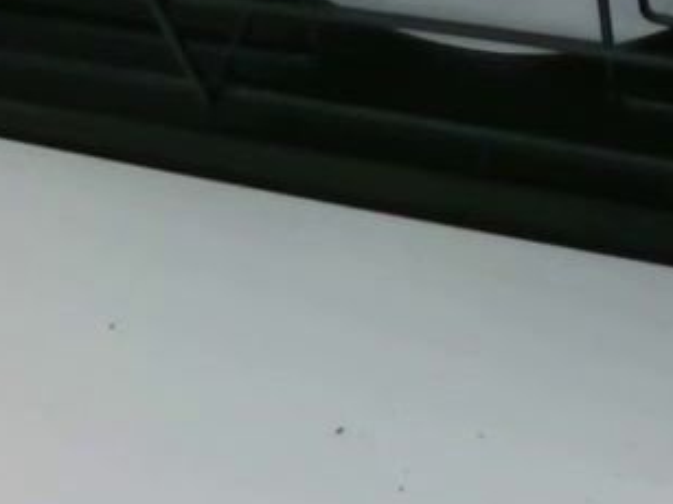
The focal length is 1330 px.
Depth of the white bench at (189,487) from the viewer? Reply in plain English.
The range from the camera to the white bench at (189,487) is 359 millimeters.
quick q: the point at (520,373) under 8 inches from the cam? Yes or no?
No.
